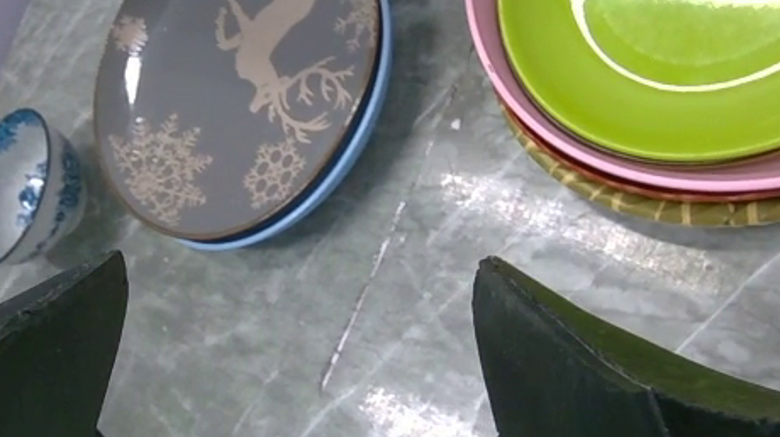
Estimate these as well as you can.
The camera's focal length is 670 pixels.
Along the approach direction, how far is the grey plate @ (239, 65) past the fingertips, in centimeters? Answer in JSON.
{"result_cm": 23.5}
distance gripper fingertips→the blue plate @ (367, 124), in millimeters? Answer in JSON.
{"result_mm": 186}
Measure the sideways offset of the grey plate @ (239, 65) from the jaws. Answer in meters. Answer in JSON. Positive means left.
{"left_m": 0.044}
